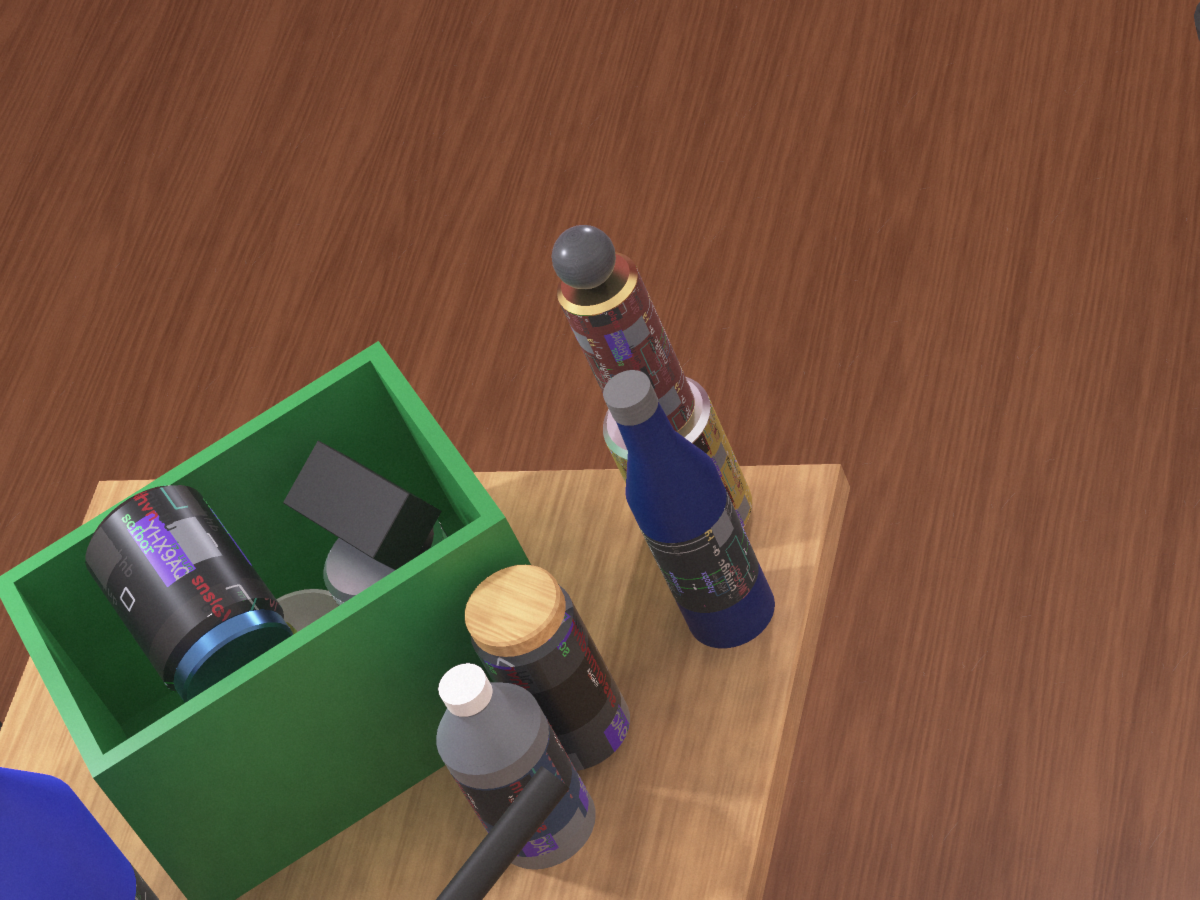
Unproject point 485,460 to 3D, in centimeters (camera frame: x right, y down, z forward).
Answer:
(-12.6, 1.2, 337.6)

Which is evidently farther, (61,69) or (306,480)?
(61,69)

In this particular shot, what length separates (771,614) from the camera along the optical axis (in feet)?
6.623

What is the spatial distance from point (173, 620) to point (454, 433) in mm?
1514

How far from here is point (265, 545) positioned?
2.099 meters

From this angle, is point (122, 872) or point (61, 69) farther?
point (61, 69)

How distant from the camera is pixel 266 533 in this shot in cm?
209.3

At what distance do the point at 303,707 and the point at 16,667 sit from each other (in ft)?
5.046

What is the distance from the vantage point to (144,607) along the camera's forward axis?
192.7 centimetres

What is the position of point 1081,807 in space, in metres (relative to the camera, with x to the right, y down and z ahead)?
(0.447, 0.332, 2.855)

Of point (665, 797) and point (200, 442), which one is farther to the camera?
point (200, 442)

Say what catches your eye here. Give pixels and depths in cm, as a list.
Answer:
- bottle [688, 521]: 191.8 cm

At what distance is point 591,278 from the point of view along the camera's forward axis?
1891mm

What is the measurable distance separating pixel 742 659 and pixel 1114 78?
1619mm

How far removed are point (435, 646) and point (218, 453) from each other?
0.207m

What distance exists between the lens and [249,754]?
6.352 ft

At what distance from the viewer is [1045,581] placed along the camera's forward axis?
119.42 inches

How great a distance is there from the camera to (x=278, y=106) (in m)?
3.881
